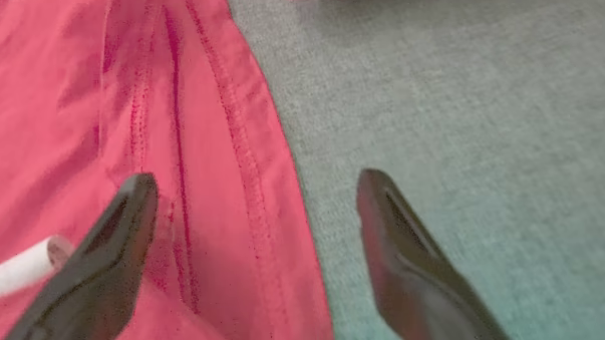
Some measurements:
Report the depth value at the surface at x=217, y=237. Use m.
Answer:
About 0.137 m.
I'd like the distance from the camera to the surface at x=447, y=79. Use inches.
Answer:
About 6.1 in.
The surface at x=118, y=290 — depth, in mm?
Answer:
About 81 mm.
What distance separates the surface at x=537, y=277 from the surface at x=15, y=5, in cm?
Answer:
About 21.6 cm.
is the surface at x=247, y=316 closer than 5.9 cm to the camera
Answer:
No.
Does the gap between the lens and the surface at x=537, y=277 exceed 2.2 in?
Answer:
Yes.
